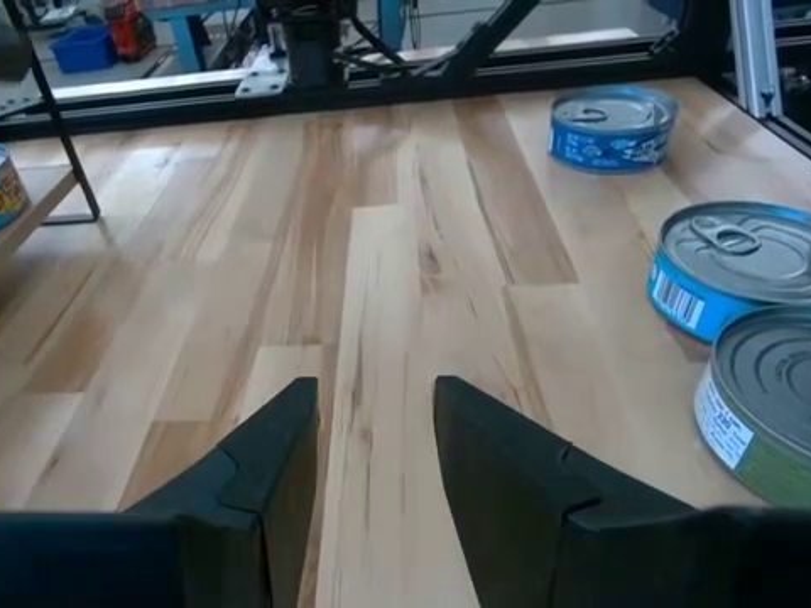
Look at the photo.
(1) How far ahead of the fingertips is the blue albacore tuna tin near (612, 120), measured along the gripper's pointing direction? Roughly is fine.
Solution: 31 cm
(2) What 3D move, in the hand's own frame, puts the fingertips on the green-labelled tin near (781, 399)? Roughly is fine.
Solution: 15 cm right, 4 cm down, 7 cm forward
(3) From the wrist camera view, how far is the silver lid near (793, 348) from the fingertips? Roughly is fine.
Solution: 19 cm
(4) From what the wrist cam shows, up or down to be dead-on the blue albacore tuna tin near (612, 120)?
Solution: Up
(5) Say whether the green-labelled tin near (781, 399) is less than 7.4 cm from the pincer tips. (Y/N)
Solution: N
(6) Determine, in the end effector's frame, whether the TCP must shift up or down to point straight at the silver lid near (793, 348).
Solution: Down
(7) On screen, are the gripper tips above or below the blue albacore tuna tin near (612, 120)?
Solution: Below
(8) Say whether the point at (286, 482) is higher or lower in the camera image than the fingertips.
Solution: Lower
